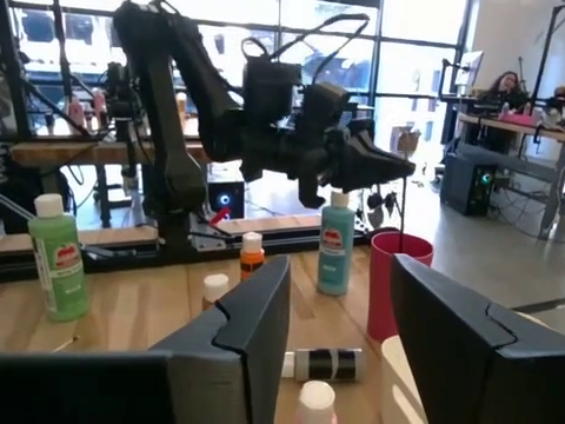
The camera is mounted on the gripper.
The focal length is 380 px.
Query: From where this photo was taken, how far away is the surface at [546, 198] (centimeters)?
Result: ~289.9 cm
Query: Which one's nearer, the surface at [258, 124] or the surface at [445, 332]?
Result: The surface at [445, 332]
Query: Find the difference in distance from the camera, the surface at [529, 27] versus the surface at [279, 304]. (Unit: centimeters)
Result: ~412.7 cm
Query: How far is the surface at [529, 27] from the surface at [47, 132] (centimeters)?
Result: ~498.6 cm
